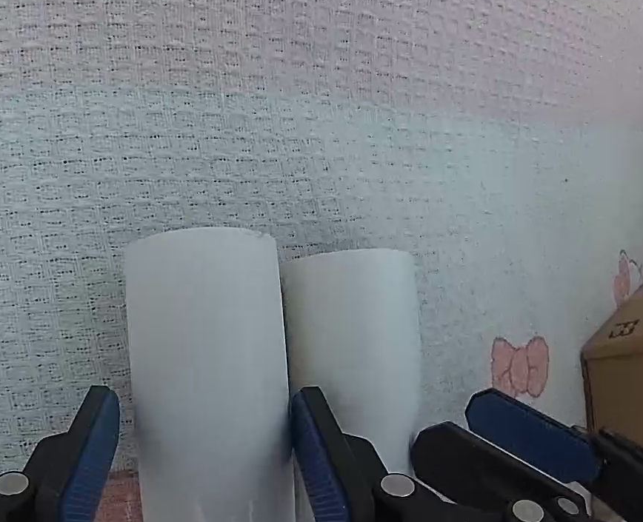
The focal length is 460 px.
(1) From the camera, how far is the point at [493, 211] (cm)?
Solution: 22.9 cm
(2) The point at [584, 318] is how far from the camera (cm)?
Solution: 27.0 cm
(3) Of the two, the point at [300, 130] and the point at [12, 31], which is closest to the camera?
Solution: the point at [12, 31]
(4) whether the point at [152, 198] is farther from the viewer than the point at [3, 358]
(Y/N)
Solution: Y
